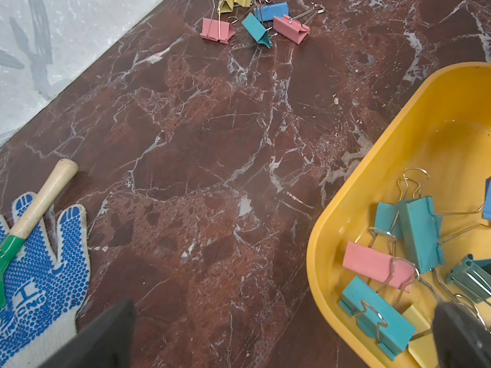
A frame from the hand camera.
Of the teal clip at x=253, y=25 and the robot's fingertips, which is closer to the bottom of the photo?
the robot's fingertips
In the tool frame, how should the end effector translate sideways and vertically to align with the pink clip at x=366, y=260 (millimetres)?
right 66 millimetres, down 92 millimetres
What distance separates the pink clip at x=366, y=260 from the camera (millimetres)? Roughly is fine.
approx. 235 millimetres
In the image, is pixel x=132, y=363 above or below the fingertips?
below
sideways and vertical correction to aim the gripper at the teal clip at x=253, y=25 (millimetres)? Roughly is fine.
left 37 millimetres, up 34 millimetres
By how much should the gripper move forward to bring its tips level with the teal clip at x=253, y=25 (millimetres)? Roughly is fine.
approx. 392 millimetres
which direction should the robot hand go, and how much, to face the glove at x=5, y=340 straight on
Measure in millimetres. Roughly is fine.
left 246 millimetres, down 181 millimetres
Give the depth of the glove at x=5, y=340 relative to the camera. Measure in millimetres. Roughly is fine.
approx. 273 millimetres
